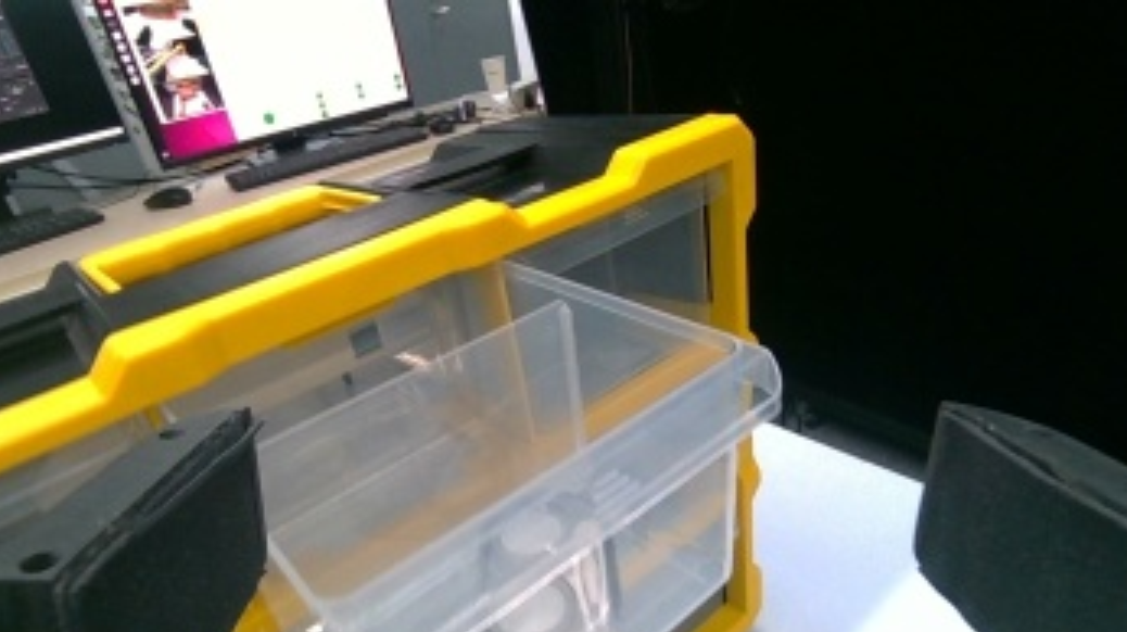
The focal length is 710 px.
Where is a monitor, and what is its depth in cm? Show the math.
Position in the image: (249, 73)
Edge pixels: (128, 84), (405, 84)
Size in pixels = 405 - 128 = 277 px
Real size ~ 60.1 cm
Distance from the camera = focal length * real size / size in pixels = 710 * 60.1 / 277 = 154.0 cm
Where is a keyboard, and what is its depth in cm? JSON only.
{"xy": [37, 226], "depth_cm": 136.8}
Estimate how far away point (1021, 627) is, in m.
0.080
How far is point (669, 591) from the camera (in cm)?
19.6
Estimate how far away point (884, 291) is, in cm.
127.7
